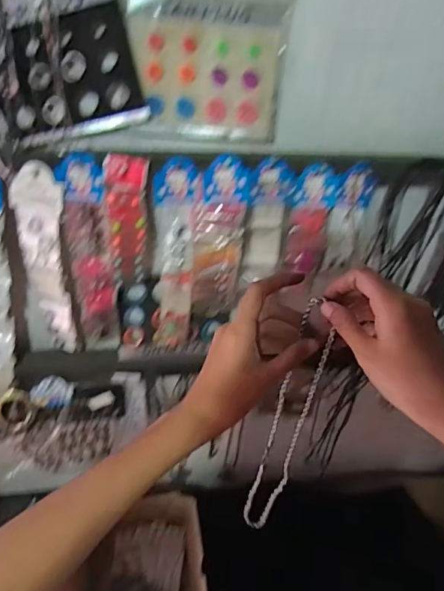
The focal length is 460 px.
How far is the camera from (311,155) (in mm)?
475

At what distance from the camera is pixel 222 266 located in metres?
0.519

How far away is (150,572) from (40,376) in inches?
14.94

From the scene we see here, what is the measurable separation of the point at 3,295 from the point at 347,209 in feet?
1.277

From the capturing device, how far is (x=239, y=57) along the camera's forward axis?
1.499 feet

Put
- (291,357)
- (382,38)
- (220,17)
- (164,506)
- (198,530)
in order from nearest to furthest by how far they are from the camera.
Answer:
(291,357)
(220,17)
(382,38)
(198,530)
(164,506)

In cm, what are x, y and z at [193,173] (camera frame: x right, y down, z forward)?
(-2.8, -12.0, 46.5)

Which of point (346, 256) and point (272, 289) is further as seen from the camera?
point (346, 256)

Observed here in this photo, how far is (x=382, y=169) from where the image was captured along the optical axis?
49.5 cm

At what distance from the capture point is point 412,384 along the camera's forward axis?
0.294m

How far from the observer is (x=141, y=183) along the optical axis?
45.4 centimetres

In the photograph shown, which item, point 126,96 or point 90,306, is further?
point 90,306

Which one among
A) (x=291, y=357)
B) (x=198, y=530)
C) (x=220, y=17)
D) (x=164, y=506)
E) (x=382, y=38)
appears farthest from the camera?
(x=164, y=506)

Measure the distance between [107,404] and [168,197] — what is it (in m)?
0.302

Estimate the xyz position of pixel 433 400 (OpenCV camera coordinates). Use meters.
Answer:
(0.131, 0.066, 0.287)

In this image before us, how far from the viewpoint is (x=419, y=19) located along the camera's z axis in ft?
1.559

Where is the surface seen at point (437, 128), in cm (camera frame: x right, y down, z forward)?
(24.1, -18.6, 53.6)

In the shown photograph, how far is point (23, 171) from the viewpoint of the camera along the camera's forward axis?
431mm

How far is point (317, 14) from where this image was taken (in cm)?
45.7

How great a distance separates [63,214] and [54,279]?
0.278 ft

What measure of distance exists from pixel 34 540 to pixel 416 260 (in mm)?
488

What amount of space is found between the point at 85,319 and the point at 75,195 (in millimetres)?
153

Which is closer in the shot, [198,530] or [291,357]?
[291,357]
